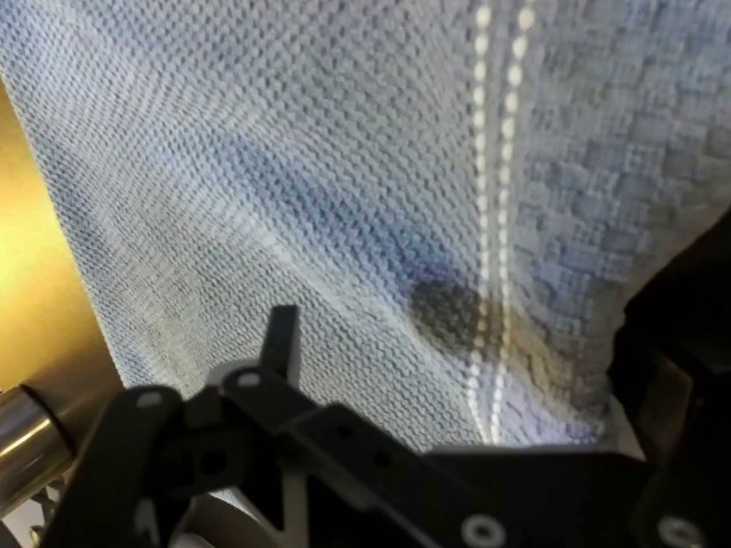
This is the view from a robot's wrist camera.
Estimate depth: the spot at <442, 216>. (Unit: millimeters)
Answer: 161 millimeters
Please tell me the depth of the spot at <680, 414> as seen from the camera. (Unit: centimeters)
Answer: 12.6 centimeters
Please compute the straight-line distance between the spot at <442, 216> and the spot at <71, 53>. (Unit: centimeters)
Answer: 18.9 centimeters
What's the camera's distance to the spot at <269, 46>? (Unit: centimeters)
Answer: 17.3 centimeters
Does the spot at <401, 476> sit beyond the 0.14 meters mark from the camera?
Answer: no
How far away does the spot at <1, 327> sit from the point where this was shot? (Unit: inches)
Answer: 24.2 inches
